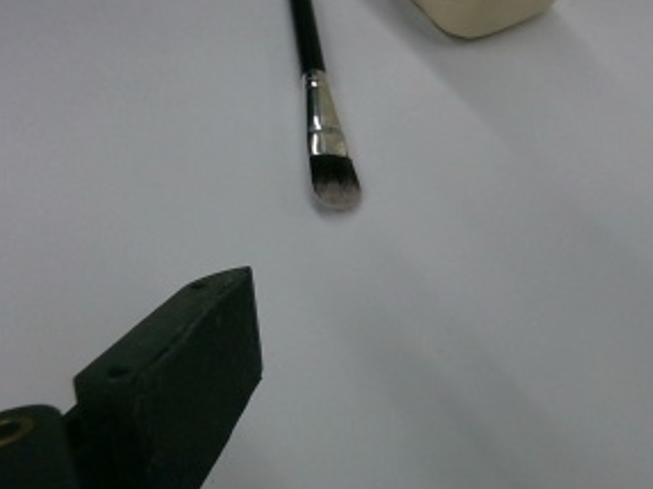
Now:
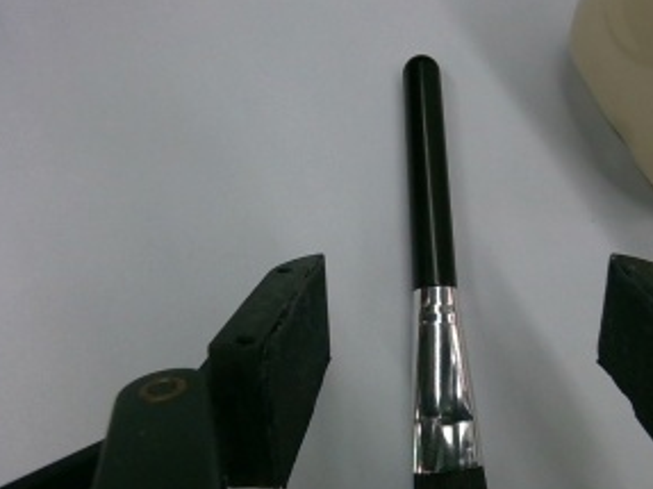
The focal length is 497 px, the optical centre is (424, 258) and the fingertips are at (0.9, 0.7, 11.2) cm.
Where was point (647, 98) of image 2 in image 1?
out of view
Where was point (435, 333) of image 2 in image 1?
[315, 94]
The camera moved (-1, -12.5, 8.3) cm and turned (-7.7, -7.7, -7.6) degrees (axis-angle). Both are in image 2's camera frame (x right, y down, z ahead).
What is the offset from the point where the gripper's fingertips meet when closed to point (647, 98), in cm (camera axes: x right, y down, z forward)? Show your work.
In image 1: out of view, so can't triangulate
Estimated depth ≈ 13.4 cm
Right of the camera = (x - centre x) × depth / focal length = (647 - 424) × 13.4 / 497 = 6.0 cm
Down from the camera = (y - centre y) × depth / focal length = (98 - 258) × 13.4 / 497 = -4.3 cm
Offset = (right, down, depth) - fingertips = (6.0, -4.3, 13.4) - (0.9, 0.7, 11.2) = (5.1, -5.0, 2.2) cm
Between the fingers? no
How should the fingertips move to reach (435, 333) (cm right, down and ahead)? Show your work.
In image 1: (315, 94)
Lens distortion: small
Without the rotation = (315, 94) rotated by (7.7, 7.7, 7.6) degrees = (407, 11)
Shift in y = 11 - 333 = -322 px
Pixels from centre = 11 - 258 = -247 px
Depth = (focal length × move down - pixels from centre × move ahead) / shift = (497 × (-12.5) - (-247) × 8.3) / (-322) = (-6212.5 - (-2050.1)) / (-322) = -4162.4 / (-322) = 12.9 cm
Right of the camera = (x - centre x) × depth / focal length = (435 - 424) × 12.9 / 497 = 0.3 cm
Down from the camera = (y - centre y) × depth / focal length = (333 - 258) × 12.9 / 497 = 1.9 cm
Offset = (right, down, depth) - fingertips = (0.3, 1.9, 12.9) - (0.9, 0.7, 11.2) = (-0.6, 1.2, 1.7) cm
Between the fingers? maybe
